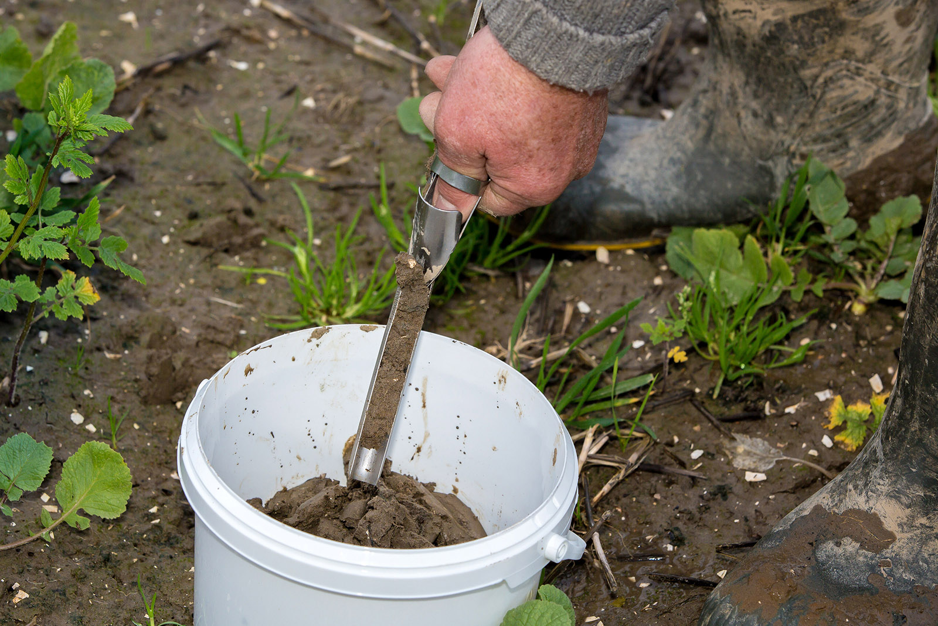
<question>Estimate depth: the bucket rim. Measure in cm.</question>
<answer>74.0cm</answer>
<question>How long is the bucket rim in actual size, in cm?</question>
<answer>23.7cm</answer>
